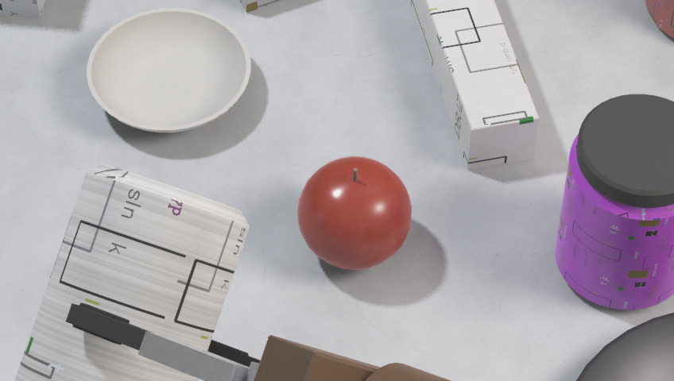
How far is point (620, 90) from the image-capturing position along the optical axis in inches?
49.26

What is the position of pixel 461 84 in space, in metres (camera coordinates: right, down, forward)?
(0.078, -0.067, 1.200)

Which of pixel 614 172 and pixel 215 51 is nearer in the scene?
pixel 614 172

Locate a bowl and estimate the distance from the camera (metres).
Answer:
(168, 70), 1.256 metres

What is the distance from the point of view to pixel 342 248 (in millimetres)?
1122

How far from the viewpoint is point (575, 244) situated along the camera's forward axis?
1116mm

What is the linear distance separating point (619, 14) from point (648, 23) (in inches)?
0.80

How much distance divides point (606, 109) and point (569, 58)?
18.3 cm

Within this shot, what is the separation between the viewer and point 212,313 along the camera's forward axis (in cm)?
92.9

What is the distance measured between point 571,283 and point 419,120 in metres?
0.162

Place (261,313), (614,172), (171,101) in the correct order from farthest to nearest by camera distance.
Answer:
1. (171,101)
2. (261,313)
3. (614,172)

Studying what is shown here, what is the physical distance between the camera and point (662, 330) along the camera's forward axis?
1111 millimetres

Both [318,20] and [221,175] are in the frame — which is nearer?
[221,175]

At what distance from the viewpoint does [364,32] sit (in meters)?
1.283

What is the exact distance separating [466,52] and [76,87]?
0.841 feet

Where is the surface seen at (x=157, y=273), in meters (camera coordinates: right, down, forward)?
(-0.085, 0.039, 0.904)

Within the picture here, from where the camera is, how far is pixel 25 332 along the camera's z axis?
1.132 meters

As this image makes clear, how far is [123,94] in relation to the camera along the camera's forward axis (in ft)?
4.073
